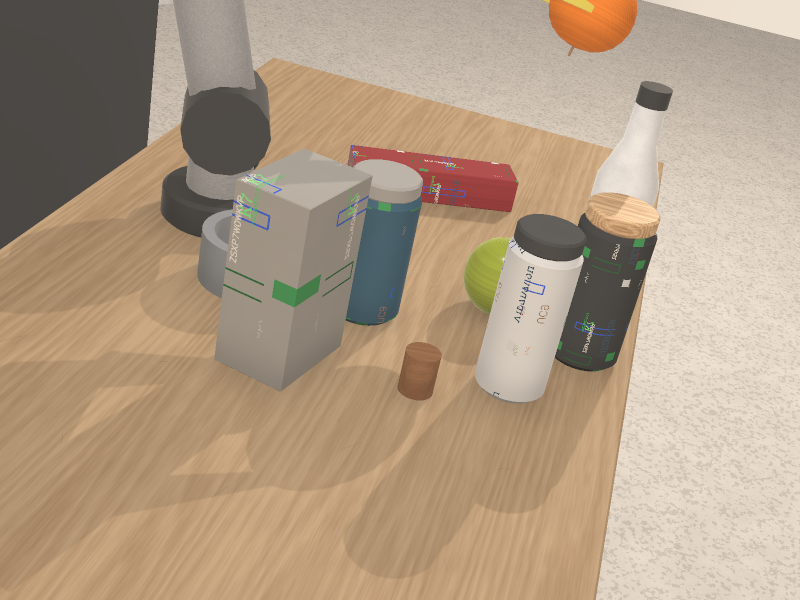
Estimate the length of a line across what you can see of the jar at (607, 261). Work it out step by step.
Actual size ≈ 16.1 cm
Edge pixels: (572, 367), (629, 196)
Size in pixels = sqrt((629 - 572)^2 + (367 - 196)^2) = 180 px
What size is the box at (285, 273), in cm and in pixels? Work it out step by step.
Actual size ≈ 19.0 cm
Edge pixels: (265, 383), (309, 151)
Size in pixels = sqrt((309 - 265)^2 + (383 - 151)^2) = 236 px
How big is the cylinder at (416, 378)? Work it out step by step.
Actual size ≈ 4.8 cm
Edge pixels: (412, 399), (425, 343)
Size in pixels = sqrt((425 - 412)^2 + (399 - 343)^2) = 57 px
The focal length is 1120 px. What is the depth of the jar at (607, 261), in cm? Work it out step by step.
Depth = focal length * actual size / size in pixels = 1120 * 16.1 / 180 = 100.2 cm
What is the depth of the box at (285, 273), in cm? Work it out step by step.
Depth = focal length * actual size / size in pixels = 1120 * 19.0 / 236 = 90.2 cm
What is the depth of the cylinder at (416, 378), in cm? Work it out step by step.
Depth = focal length * actual size / size in pixels = 1120 * 4.8 / 57 = 94.3 cm
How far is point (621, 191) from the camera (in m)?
1.037
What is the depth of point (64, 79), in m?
1.426
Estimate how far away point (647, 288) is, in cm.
262.5
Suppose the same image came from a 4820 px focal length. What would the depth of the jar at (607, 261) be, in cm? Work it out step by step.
Depth = focal length * actual size / size in pixels = 4820 * 16.1 / 180 = 431.1 cm
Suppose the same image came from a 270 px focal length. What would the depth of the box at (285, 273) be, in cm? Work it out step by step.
Depth = focal length * actual size / size in pixels = 270 * 19.0 / 236 = 21.7 cm
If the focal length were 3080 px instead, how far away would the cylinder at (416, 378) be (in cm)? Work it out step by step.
Depth = focal length * actual size / size in pixels = 3080 * 4.8 / 57 = 259.4 cm
